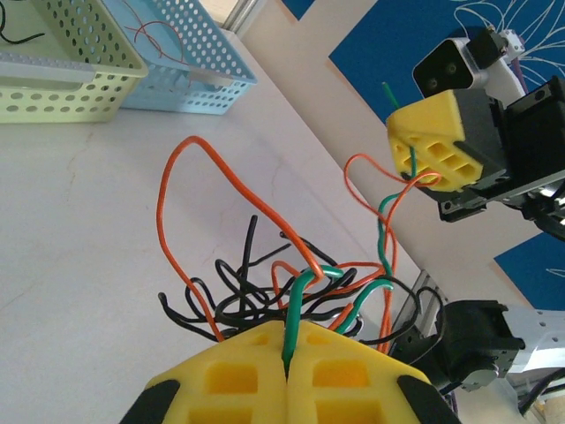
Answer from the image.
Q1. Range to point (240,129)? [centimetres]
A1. 58.0

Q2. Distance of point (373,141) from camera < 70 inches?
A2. yes

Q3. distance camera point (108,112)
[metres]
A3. 0.374

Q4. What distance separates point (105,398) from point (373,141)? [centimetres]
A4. 66.4

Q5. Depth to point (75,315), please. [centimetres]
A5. 25.5

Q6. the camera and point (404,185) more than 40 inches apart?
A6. no

